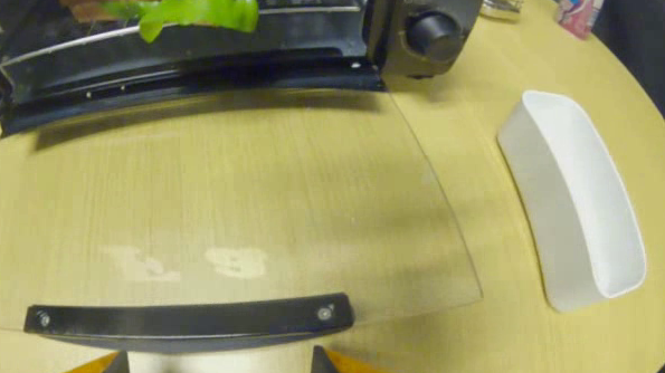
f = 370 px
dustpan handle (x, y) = dustpan handle not visible
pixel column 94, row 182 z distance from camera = 7.9 in
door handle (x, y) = column 188, row 318
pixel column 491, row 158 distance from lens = 9.8 in
